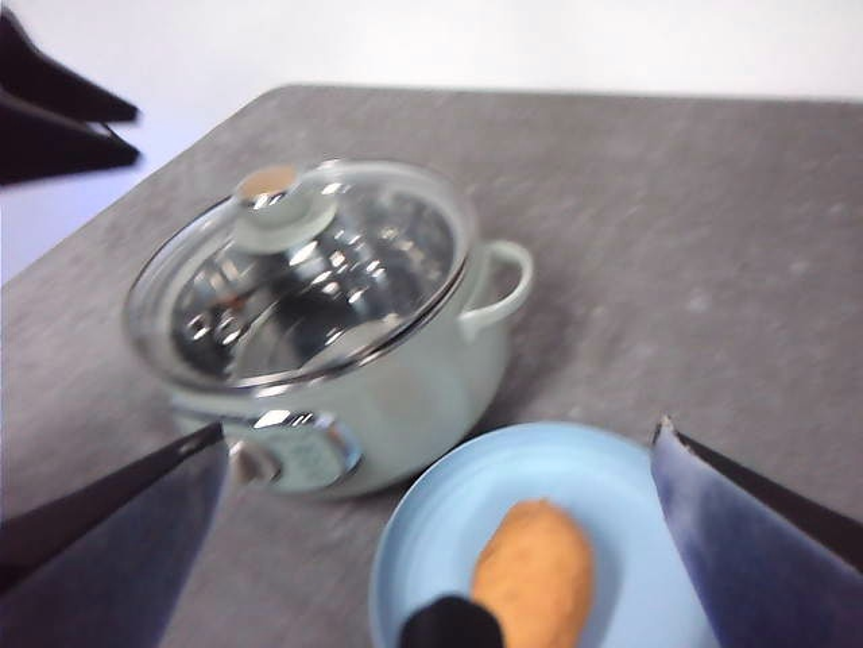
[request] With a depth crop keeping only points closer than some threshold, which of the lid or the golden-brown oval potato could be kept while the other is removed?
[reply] the golden-brown oval potato
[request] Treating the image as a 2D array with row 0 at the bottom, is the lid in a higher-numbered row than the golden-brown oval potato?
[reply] yes
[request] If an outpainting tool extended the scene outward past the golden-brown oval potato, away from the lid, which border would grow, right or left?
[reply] right
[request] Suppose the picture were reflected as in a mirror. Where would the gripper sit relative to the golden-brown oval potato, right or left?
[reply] right
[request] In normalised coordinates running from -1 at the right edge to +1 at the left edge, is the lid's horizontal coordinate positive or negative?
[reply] positive
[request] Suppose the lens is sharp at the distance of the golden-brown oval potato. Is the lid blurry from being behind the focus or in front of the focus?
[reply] behind the focus
